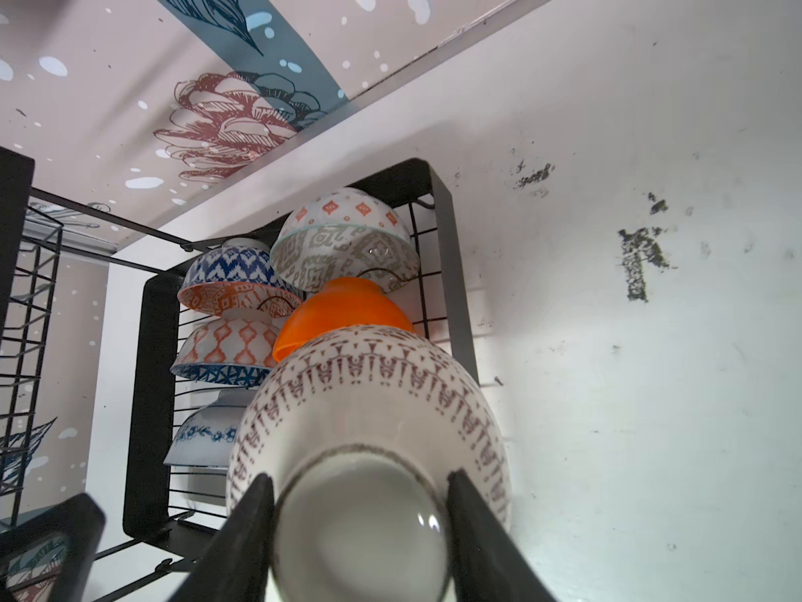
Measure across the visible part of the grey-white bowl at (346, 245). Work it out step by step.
True size ~ 9.8 cm
Edge pixels: (274, 242), (410, 239)
Size in the image = sqrt((410 - 274)**2 + (242 - 239)**2) = 136 px
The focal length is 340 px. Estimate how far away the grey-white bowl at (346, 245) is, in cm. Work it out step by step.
Depth = focal length * true size / size in the image = 340 * 9.8 / 136 = 24.5 cm
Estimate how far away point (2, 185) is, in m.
0.19
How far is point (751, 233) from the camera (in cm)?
19.6
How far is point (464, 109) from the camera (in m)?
0.31
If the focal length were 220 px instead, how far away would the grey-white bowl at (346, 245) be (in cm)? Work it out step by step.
Depth = focal length * true size / size in the image = 220 * 9.8 / 136 = 15.9 cm
